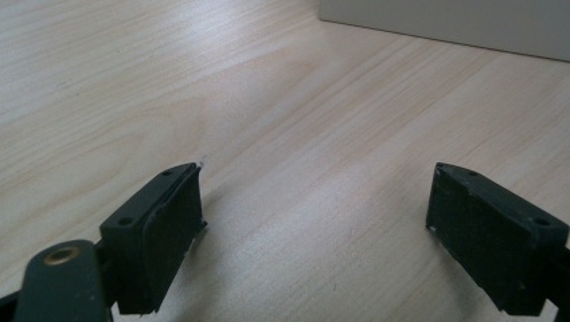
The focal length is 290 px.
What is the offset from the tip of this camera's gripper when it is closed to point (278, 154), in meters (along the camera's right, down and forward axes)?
(-0.013, -0.009, 0.009)

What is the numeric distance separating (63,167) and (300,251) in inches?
4.02

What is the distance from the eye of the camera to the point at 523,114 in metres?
0.130

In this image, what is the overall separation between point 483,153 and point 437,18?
7.8 centimetres

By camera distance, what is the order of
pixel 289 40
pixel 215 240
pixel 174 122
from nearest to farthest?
pixel 215 240, pixel 174 122, pixel 289 40

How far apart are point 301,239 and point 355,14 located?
4.89 inches

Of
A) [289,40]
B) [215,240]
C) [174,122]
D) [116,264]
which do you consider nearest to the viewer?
[116,264]

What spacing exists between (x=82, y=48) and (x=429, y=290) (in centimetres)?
19.2

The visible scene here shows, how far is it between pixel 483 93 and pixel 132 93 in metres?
0.166

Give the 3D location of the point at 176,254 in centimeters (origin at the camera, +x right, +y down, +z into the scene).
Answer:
(-2.8, 2.4, 7.5)

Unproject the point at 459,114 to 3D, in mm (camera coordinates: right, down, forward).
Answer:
(79, -21, 130)

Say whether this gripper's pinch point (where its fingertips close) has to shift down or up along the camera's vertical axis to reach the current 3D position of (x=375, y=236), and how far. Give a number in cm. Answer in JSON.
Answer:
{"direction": "down", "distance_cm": 2.1}

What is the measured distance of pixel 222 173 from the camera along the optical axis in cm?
11.8

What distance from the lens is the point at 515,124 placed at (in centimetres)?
12.7

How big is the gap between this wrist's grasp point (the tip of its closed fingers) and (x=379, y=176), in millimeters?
28

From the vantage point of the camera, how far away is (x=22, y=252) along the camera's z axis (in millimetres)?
103

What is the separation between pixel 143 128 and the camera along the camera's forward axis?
12.8 cm

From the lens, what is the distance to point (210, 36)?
0.508 feet

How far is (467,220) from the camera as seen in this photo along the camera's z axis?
0.071 metres

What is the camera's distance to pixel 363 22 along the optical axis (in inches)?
6.20

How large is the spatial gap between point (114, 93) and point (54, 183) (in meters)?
0.048

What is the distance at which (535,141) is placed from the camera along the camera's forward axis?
123 millimetres

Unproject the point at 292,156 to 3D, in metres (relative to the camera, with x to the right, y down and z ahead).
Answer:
(0.004, -0.002, 0.121)

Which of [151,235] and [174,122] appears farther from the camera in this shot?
[174,122]

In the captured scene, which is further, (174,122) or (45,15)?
(45,15)

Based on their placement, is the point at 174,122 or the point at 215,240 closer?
the point at 215,240

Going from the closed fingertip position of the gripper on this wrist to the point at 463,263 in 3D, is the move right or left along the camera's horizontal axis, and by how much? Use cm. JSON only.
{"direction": "right", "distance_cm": 3.6}
